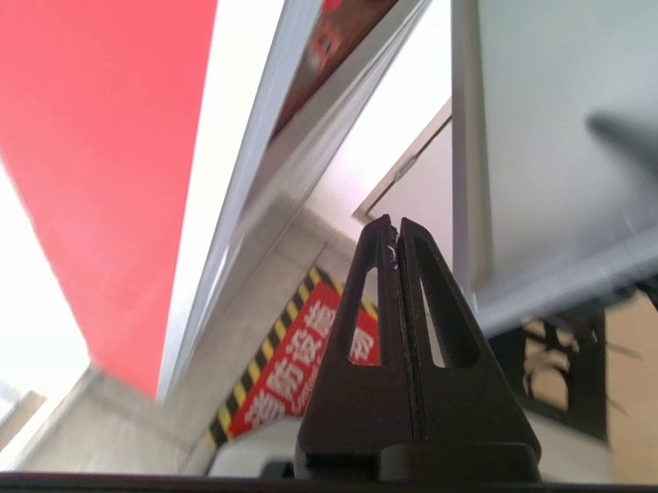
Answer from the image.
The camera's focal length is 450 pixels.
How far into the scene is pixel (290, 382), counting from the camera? Approximately 136.0 cm
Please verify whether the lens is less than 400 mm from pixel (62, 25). Yep
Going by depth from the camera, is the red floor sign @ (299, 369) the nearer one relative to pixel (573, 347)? Nope
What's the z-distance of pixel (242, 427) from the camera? Approximately 122.7 cm
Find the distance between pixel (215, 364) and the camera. Approximately 129.0 cm
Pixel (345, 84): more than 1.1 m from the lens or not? Nope
